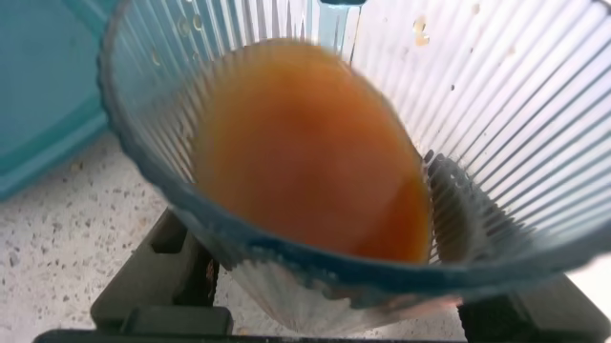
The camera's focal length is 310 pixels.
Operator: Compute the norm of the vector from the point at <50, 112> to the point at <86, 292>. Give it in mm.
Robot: 96 millimetres
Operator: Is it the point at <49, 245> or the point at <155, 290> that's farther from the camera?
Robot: the point at <49, 245>
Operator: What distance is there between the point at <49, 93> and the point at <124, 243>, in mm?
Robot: 91 millimetres
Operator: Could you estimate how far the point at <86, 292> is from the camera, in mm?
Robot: 155 millimetres
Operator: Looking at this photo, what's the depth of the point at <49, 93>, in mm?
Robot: 166 millimetres
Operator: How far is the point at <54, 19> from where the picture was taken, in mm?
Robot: 176 millimetres
